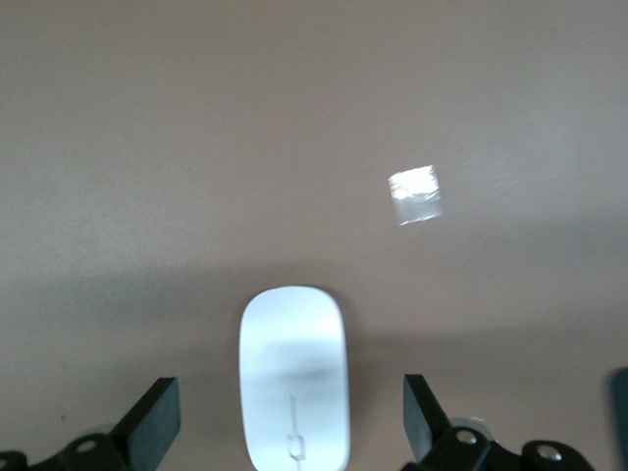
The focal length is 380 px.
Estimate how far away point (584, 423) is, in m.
0.23
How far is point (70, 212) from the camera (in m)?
0.23
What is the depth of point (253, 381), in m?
0.22
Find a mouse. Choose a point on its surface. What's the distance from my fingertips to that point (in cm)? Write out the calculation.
Where the fingertips would meet: at (293, 383), depth ≈ 16.4 cm
Mouse: at (292, 343), depth ≈ 21.7 cm
Ahead = object depth − fingertip depth = 21.7 − 16.4 = 5.3 cm
Right of the fingertips ≈ -0.3 cm
Down from the fingertips ≈ -0.3 cm
Straight-line distance = √(ahead² + right² + down²) = √(5.3² + (-0.3)² + (-0.3)²) = 5.3 cm
